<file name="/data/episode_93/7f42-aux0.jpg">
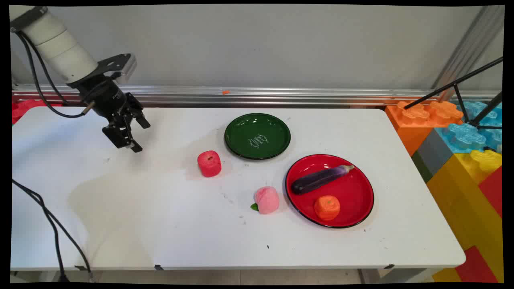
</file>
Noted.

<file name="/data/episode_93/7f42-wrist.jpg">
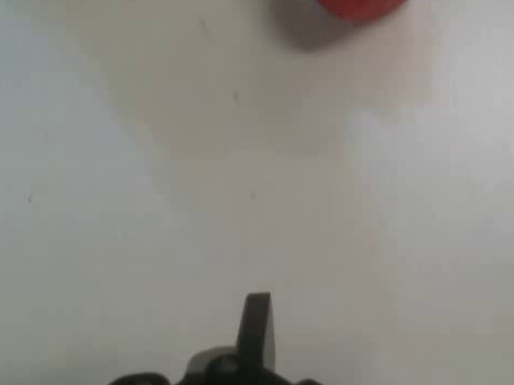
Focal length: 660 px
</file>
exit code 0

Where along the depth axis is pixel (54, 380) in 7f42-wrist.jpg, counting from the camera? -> About 34.0 cm.
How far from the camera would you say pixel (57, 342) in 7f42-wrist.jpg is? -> About 34.0 cm.
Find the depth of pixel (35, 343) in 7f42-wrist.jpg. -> About 34.0 cm.
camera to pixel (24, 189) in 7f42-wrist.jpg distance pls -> About 34.2 cm.
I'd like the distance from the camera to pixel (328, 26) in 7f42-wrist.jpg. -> About 34.4 cm.
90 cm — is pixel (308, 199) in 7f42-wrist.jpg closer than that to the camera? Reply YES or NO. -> YES.
